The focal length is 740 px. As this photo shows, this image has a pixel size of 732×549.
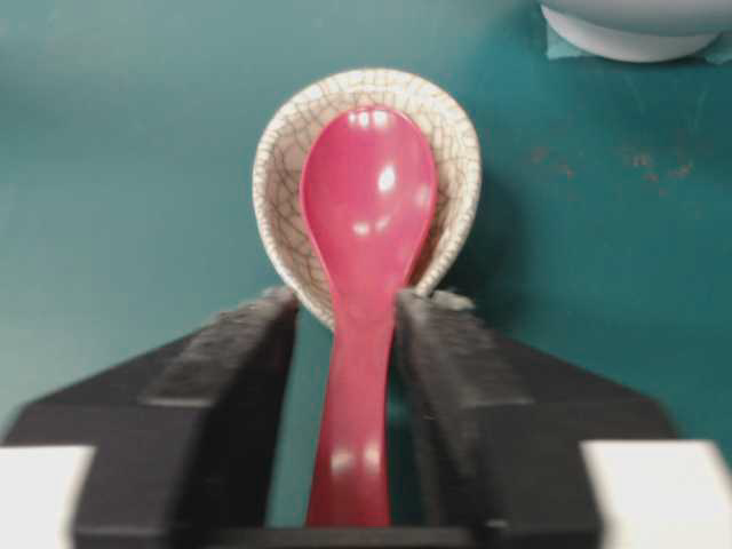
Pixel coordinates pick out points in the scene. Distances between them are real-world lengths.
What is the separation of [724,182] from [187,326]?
0.17 m

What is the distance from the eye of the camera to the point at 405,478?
18.3 centimetres

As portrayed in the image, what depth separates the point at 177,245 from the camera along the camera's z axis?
23.0cm

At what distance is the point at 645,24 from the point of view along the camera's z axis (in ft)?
0.70

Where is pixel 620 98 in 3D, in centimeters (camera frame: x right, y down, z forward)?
(8.8, -6.3, 25.2)

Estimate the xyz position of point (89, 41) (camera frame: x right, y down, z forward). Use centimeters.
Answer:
(-10.6, -9.5, 29.1)

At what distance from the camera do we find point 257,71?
0.897ft

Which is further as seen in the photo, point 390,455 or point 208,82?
point 208,82

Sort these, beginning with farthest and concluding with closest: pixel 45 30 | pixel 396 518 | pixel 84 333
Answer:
pixel 45 30
pixel 84 333
pixel 396 518

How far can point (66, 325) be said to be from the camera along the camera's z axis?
0.709 ft

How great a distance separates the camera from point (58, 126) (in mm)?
265

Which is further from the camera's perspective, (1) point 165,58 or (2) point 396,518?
(1) point 165,58

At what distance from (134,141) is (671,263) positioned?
179 millimetres

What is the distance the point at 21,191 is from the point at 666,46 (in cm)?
21.8

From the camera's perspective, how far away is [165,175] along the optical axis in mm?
247

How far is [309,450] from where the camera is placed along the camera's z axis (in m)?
0.19

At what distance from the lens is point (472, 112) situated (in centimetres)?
25.4

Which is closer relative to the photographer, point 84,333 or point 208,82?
point 84,333

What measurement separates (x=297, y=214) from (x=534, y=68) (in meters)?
0.11

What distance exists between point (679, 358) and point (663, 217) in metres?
0.05

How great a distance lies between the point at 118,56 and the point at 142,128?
0.141ft

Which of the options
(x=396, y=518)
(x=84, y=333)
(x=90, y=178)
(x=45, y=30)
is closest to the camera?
(x=396, y=518)

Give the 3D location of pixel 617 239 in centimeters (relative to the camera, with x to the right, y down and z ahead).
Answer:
(7.6, -1.3, 22.0)
